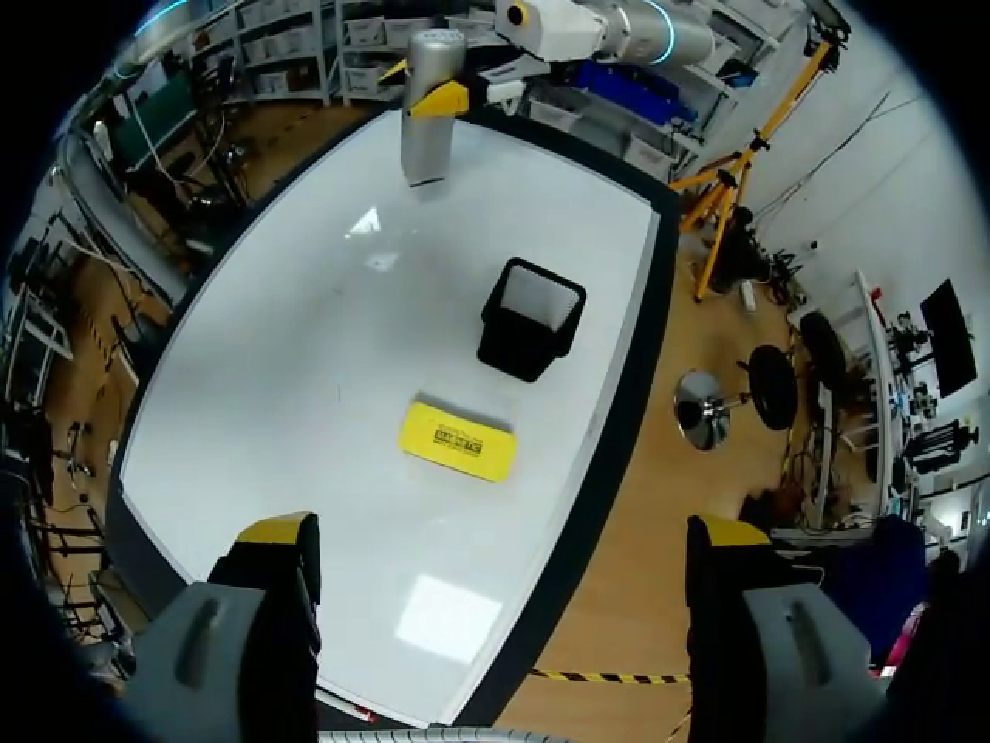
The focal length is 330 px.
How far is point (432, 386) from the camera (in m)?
0.34
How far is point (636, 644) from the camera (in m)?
0.95
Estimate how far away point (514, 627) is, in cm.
28.0
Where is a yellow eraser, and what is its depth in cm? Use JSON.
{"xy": [461, 445], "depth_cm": 30.2}
